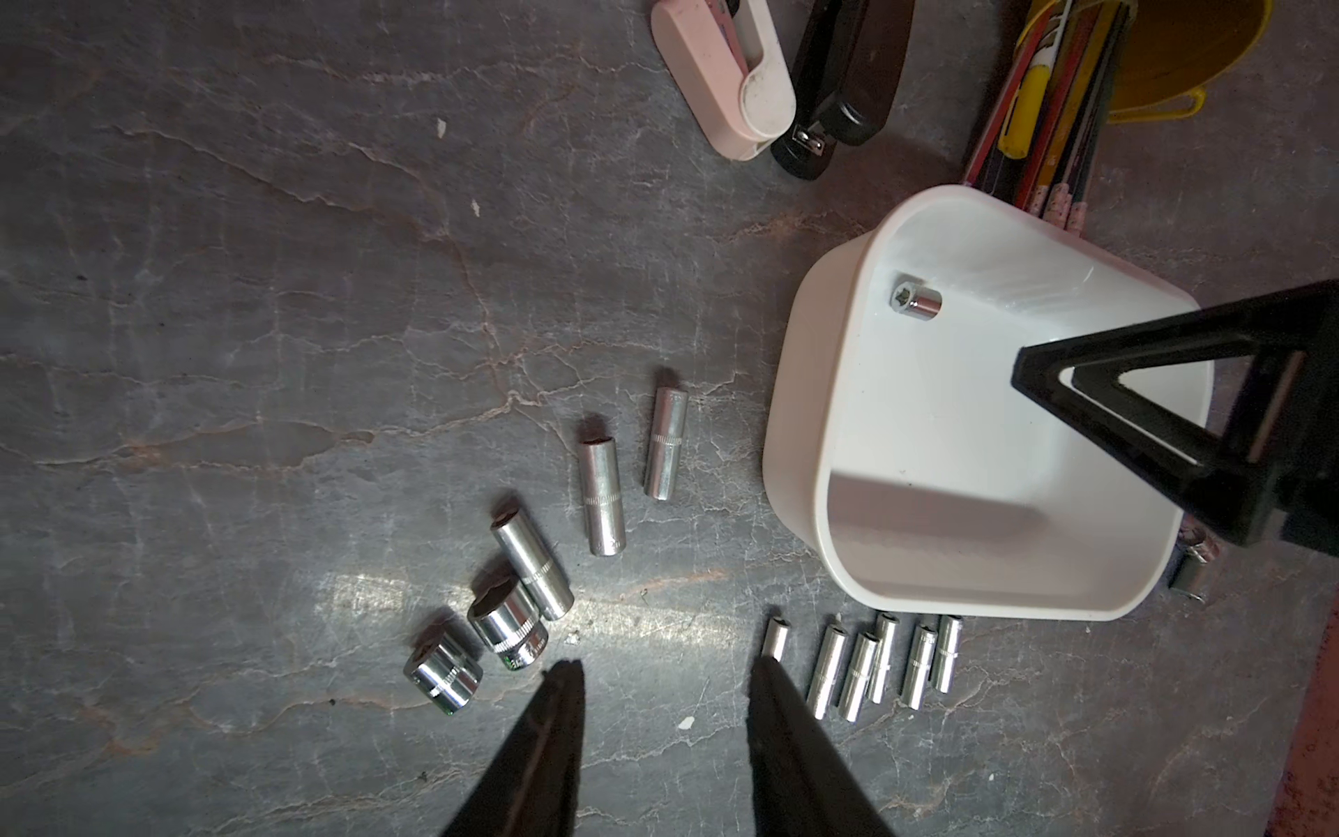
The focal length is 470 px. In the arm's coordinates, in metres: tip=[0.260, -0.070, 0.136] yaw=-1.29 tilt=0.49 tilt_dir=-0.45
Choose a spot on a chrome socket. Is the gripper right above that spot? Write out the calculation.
Chrome socket: pixel (532, 559)
Spot straight below the gripper: (571, 502)
Offset right in the picture ≈ -0.019 m
Offset up in the picture ≈ -0.018 m
Picture right, in the arm's axes = (cos(yaw), sin(yaw)) = (cos(-1.29), sin(-1.29)) = (0.277, -0.961)
Picture up, in the arm's axes = (-sin(yaw), cos(yaw)) = (0.961, 0.277)
Move = offset right × picture right + offset up × picture up = -0.019 × (0.277, -0.961) + (-0.018) × (0.961, 0.277) = (-0.023, 0.013) m
Goal = tip + move = (0.260, -0.070) + (-0.023, 0.013) = (0.237, -0.057) m
Distance to move = √((-0.023)² + 0.013²) = 0.026 m
Lined up (within 0.02 m)? 0.026 ≥ 0.02, so no
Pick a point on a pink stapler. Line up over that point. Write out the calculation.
Pink stapler: pixel (722, 56)
Spot straight below the gripper: (571, 502)
Offset right in the picture ≈ 0.062 m
Offset up in the picture ≈ 0.176 m
Picture right, in the arm's axes = (cos(yaw), sin(yaw)) = (cos(-1.29), sin(-1.29)) = (0.277, -0.961)
Picture up, in the arm's axes = (-sin(yaw), cos(yaw)) = (0.961, 0.277)
Move = offset right × picture right + offset up × picture up = 0.062 × (0.277, -0.961) + 0.176 × (0.961, 0.277) = (0.186, -0.011) m
Goal = tip + move = (0.260, -0.070) + (0.186, -0.011) = (0.446, -0.081) m
Distance to move = √(0.186² + (-0.011)²) = 0.186 m
Already lined up (within 0.02 m)? 0.186 ≥ 0.02, so no
